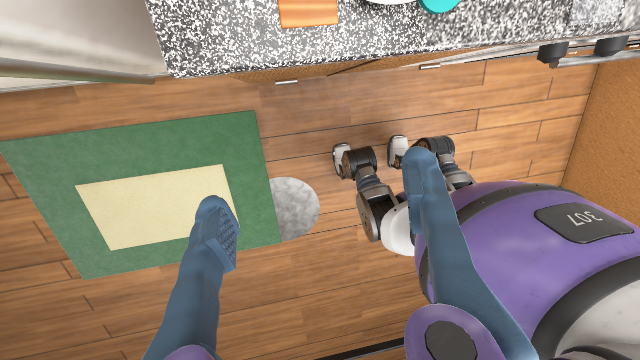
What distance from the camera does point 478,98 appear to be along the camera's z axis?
1335 millimetres

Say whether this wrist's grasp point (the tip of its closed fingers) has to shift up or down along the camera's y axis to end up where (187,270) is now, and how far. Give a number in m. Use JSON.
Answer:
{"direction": "down", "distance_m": 0.029}

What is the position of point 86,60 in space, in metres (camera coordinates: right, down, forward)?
(-0.620, -0.317, 0.606)

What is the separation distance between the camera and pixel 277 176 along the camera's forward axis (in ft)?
4.28

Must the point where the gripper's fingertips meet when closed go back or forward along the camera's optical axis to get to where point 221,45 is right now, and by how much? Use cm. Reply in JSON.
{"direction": "forward", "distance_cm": 15.4}

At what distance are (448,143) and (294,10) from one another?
89.9cm

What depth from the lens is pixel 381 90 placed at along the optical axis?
1228 mm

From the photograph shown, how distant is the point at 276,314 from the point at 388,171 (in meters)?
1.31

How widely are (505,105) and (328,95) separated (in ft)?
3.58

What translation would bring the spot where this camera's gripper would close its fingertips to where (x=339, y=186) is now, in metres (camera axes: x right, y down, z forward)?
(0.122, 0.033, 1.256)

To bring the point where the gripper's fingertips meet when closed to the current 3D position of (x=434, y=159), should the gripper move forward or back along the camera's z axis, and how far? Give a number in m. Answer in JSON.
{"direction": "back", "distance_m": 0.025}

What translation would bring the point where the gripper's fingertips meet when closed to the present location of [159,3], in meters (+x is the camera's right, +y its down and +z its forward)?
(-0.183, -0.212, 0.130)

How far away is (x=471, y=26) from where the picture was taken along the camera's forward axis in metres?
0.33

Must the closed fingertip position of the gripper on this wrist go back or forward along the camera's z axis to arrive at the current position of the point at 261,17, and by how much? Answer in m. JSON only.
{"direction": "forward", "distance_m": 0.150}

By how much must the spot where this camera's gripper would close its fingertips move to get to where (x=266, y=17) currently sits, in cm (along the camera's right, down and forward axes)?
(-6.4, -21.1, 15.1)

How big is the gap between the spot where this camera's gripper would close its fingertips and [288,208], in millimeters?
1277

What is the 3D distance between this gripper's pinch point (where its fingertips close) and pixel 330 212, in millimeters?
1328

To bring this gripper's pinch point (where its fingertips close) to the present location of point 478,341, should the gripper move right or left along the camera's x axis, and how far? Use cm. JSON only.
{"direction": "right", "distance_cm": 3.5}

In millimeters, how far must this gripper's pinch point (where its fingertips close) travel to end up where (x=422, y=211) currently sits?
63

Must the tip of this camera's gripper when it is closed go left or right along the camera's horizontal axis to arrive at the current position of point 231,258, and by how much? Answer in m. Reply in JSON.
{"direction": "left", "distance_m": 0.040}
